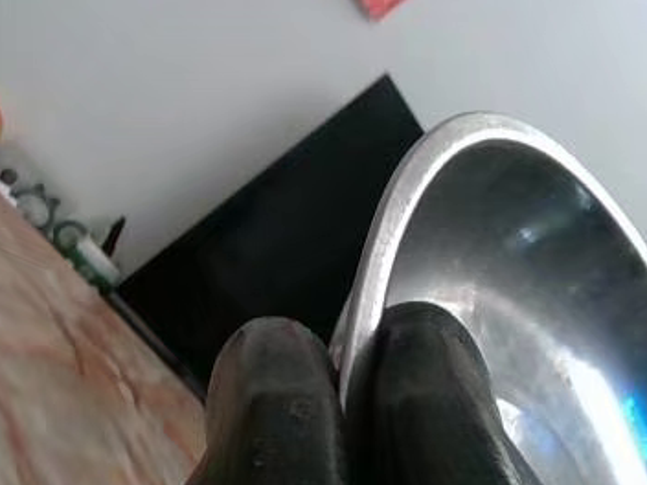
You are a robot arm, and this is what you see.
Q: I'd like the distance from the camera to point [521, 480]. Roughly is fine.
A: 0.07 metres.
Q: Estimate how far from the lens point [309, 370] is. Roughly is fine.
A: 0.08 metres.
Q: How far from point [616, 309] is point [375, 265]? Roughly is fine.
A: 0.13 metres.
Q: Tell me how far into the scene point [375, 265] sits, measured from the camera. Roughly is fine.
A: 0.10 metres.
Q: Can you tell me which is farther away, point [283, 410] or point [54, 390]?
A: Point [54, 390].
